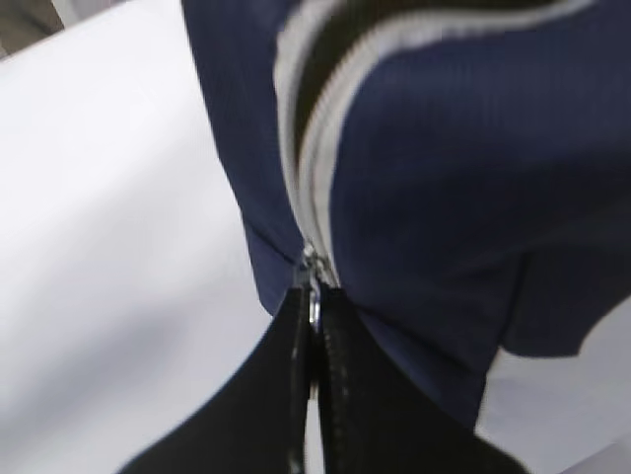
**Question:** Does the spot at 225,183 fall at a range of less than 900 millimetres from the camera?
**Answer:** yes

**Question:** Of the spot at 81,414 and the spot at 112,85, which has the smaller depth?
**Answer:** Pretty sure it's the spot at 81,414.

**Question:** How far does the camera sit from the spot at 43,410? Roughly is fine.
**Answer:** Its depth is about 265 millimetres.

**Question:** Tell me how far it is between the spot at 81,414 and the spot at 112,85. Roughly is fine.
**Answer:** I get 321 millimetres.

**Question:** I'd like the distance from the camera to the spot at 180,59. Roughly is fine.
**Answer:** 483 millimetres, roughly.

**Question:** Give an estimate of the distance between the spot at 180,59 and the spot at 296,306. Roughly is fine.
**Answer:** About 438 millimetres.

